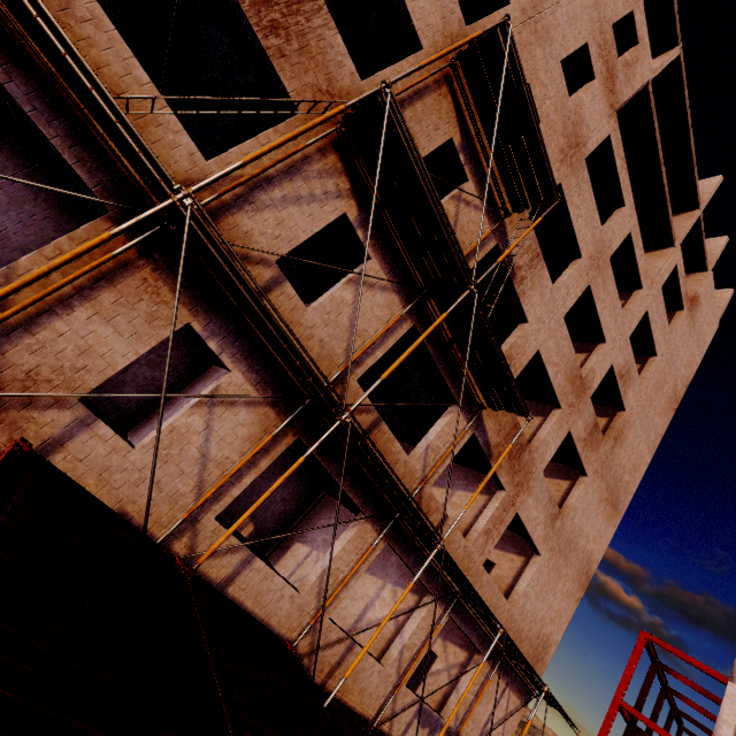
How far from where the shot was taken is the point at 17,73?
5.00 metres

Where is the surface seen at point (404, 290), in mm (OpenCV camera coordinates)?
(893, -1913, 9070)

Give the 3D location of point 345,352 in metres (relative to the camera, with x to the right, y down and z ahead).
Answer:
(-0.51, -0.35, 8.30)

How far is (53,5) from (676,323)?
2548cm

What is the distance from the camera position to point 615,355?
1590 centimetres

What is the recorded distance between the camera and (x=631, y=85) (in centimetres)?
1453

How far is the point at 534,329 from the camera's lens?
40.4 feet

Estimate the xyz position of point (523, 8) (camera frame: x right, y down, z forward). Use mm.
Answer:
(4482, -10338, 10586)

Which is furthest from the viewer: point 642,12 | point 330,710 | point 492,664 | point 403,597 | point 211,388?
point 642,12

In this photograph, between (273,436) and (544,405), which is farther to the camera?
(544,405)

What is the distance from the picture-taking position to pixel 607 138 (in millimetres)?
14070

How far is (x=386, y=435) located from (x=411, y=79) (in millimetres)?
8462

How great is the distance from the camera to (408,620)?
418 inches

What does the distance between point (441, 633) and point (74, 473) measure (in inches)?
551

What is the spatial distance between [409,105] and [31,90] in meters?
7.08

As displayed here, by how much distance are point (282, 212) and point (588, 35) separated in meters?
13.5

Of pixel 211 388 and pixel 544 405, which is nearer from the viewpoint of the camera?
pixel 211 388

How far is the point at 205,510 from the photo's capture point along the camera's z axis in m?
6.90

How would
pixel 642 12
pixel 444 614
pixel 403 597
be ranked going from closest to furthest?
pixel 403 597
pixel 444 614
pixel 642 12

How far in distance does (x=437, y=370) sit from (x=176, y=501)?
268 inches

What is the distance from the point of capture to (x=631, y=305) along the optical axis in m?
16.4

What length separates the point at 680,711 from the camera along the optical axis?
26766mm

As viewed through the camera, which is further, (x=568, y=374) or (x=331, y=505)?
(x=331, y=505)
